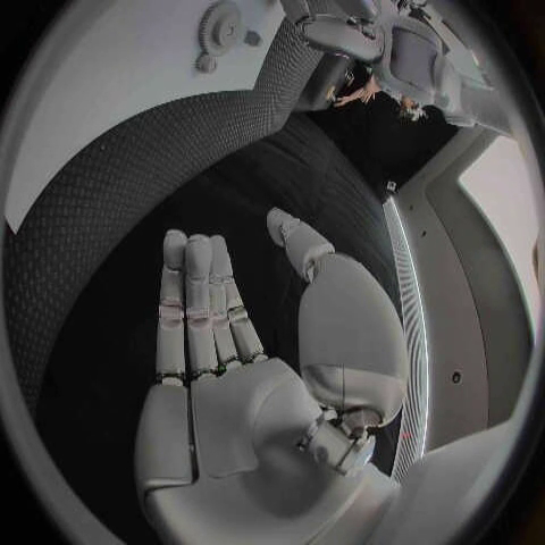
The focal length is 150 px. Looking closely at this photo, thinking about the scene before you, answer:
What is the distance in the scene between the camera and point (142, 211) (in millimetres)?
188

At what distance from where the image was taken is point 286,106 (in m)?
0.442

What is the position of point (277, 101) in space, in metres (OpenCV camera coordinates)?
(0.029, -0.424, 0.361)

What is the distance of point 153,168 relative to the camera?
0.532 ft

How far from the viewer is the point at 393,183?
1.926 meters

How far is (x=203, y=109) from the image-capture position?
0.569 ft

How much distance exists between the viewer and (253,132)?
0.386 m

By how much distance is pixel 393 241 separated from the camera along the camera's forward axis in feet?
5.769

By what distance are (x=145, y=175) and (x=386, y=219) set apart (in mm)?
2842

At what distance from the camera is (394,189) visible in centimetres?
193.8

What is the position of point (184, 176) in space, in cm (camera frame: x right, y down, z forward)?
(-16.0, -14.6, 24.4)

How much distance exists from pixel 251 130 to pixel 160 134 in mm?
303

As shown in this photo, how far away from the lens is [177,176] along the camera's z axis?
0.737 ft

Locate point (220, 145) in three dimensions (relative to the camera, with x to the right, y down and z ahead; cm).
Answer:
(-10.7, -22.8, 29.0)
